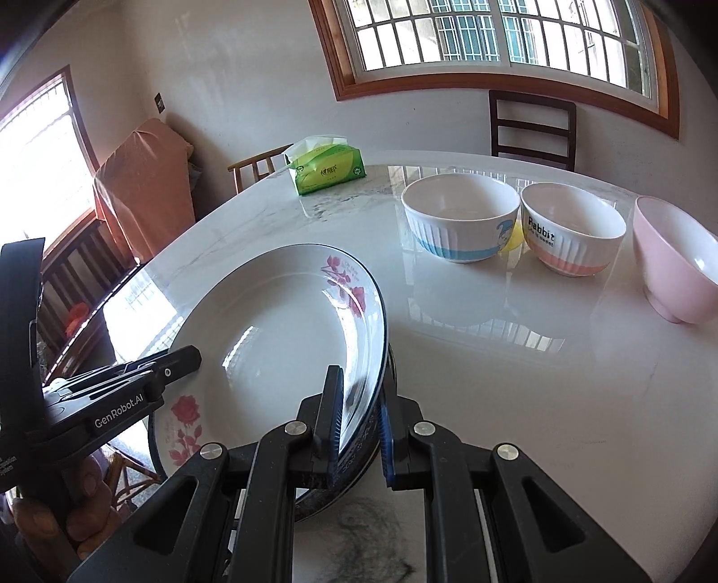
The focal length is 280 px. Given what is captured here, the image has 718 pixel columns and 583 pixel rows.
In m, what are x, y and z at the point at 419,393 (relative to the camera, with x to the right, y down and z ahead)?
(0.040, 0.058, 0.171)

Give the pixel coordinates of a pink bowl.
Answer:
[673, 264]

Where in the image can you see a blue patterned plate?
(359, 466)

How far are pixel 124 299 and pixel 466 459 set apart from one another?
583 mm

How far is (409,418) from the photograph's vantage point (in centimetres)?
8.3

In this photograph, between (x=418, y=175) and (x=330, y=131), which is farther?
(x=330, y=131)

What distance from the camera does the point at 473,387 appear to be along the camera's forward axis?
164 mm

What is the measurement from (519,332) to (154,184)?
2.27m

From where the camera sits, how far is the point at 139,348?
27.3 cm

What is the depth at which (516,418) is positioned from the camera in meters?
0.14

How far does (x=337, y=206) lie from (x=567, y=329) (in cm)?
34.9

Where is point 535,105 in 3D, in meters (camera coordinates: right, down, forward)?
(0.644, -0.726, 0.645)

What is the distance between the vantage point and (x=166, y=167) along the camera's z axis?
1.52m

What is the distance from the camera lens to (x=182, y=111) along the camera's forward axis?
1464mm

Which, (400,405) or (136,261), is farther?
(136,261)

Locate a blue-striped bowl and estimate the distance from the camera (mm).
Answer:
[462,224], 197 mm

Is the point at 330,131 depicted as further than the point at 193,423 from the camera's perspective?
Yes

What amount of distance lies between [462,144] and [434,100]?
21.4cm

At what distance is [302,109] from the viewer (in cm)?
113.7

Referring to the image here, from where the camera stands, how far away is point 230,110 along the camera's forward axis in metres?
1.31
